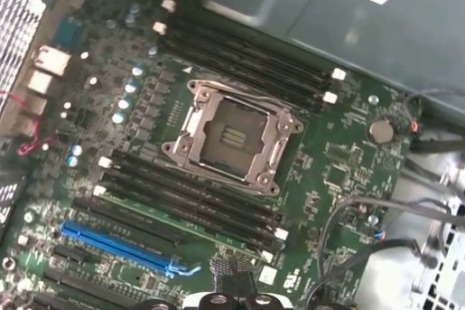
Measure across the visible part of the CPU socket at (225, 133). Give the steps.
Real size ≈ 8.4 cm
Edge pixels: (186, 118), (281, 154)
Apparent size = √((281 - 186)² + (154 - 118)²) = 102 px
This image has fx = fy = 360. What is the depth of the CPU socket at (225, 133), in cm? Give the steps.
Depth = focal length × real size / apparent size = 360 × 8.4 / 102 = 29.6 cm
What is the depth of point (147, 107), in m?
0.294
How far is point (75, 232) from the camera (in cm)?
27.7
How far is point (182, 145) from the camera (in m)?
0.289
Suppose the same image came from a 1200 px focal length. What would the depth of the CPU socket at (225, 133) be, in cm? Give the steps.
Depth = focal length × real size / apparent size = 1200 × 8.4 / 102 = 98.8 cm
